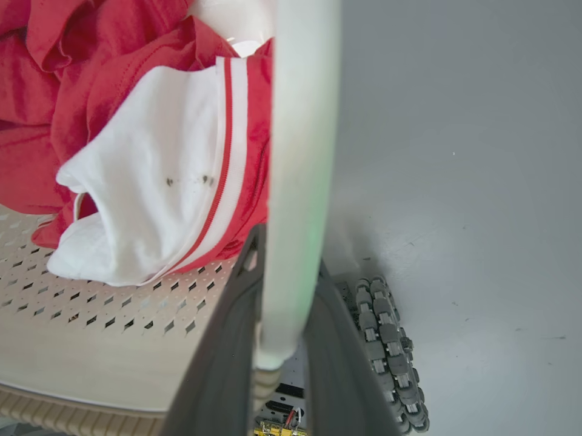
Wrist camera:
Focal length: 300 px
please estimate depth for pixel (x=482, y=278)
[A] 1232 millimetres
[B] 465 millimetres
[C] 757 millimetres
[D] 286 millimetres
[B] 465 millimetres

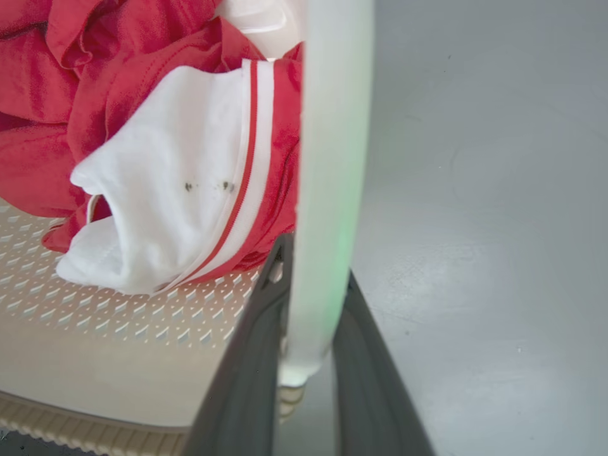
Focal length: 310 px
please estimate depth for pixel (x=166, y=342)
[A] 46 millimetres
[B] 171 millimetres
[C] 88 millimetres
[B] 171 millimetres

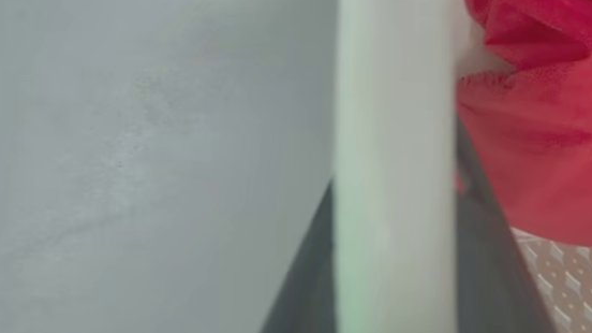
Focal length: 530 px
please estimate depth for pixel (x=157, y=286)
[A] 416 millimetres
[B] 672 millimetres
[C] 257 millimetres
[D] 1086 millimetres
[C] 257 millimetres

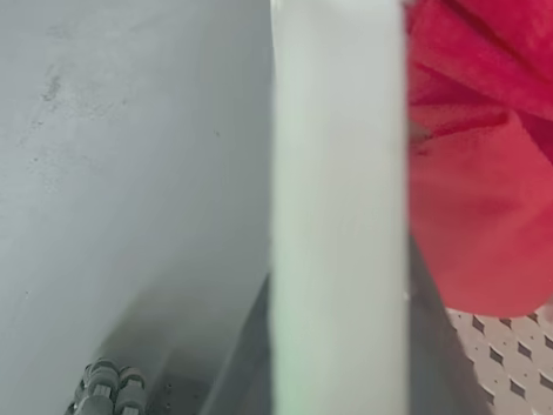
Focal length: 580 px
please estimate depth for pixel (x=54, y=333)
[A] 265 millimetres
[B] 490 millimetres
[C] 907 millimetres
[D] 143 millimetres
[B] 490 millimetres

